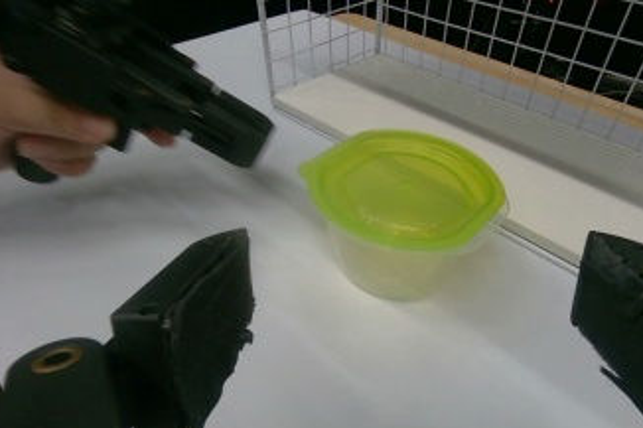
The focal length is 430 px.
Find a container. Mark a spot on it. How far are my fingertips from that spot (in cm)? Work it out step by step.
Where the fingertips would meet: pixel (403, 261), depth ≈ 11.2 cm
Container: pixel (407, 194), depth ≈ 23.9 cm
Ahead = object depth - fingertip depth = 23.9 - 11.2 = 12.7 cm
Right of the fingertips ≈ 1.2 cm
Down from the fingertips ≈ -3.0 cm
Straight-line distance = √(ahead² + right² + down²) = √(12.7² + 1.2² + (-3.0)²) = 13.1 cm
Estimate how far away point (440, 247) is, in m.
0.20
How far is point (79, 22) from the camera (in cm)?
20.4
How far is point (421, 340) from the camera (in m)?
0.23
